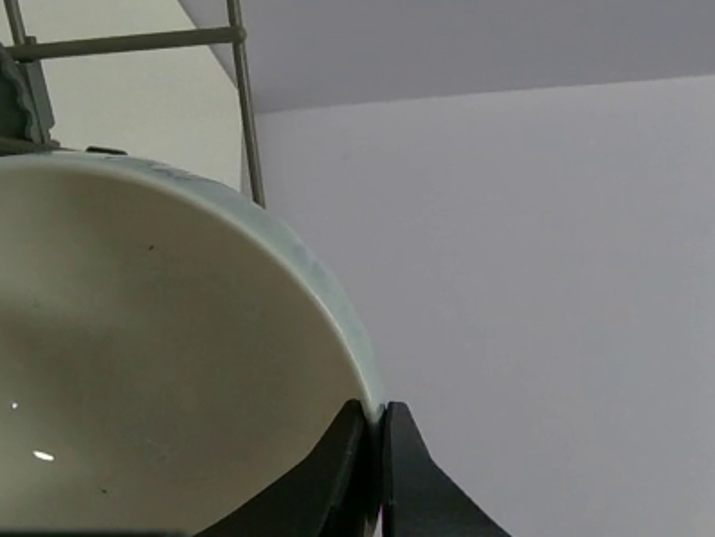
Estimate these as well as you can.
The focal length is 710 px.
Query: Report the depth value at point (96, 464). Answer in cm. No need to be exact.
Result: 16 cm
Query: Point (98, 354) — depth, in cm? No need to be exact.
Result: 16 cm
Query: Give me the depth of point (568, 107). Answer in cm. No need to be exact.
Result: 75 cm
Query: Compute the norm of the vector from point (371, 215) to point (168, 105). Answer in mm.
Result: 253 mm
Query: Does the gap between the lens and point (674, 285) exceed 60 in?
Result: no
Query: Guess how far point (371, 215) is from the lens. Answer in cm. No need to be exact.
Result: 76 cm
